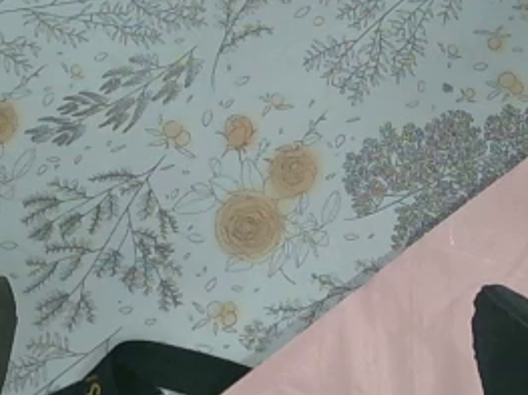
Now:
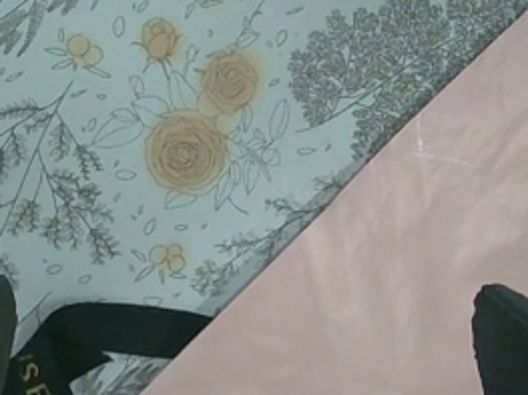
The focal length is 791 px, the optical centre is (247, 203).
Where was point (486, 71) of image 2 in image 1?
[515, 185]
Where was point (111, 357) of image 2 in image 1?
[163, 393]
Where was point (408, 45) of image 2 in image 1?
[448, 157]
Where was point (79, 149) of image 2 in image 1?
[161, 212]
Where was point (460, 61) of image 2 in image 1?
[493, 175]
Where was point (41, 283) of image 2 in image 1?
[113, 320]
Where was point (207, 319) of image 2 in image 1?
[248, 369]
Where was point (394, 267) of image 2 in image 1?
[420, 347]
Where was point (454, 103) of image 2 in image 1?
[485, 209]
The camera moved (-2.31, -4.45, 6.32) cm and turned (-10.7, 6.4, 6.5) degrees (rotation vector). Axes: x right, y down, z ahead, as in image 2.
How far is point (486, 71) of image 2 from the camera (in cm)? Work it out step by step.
Same point in image 1: (515, 185)
Lens distortion: small
With the camera's turn undone = (515, 185) rotated by (10.7, -6.4, -6.5) degrees = (413, 12)
Shift in x = 413 - 486 = -73 px
Pixels from centre = 413 - 247 = 166 px
Depth = (focal length * move right - pixels from centre * move ahead) / shift = (791 * (-2.31) - 166 * 6.32) / (-73) = (-1827.21 - 1049.12) / (-73) = -2876.33 / (-73) = 39.4 cm
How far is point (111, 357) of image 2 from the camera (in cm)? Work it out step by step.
Same point in image 1: (163, 393)
Lens distortion: small
With the camera's turn undone = (163, 393) rotated by (10.7, -6.4, -6.5) degrees = (89, 257)
Shift in y = 257 - 357 = -100 px
Pixels from centre = 257 - 203 = 54 px
Depth = (focal length * move down - pixels from centre * move ahead) / shift = (791 * (-4.45) - 54 * 6.32) / (-100) = (-3519.95 - 341.28) / (-100) = -3861.23 / (-100) = 38.6 cm
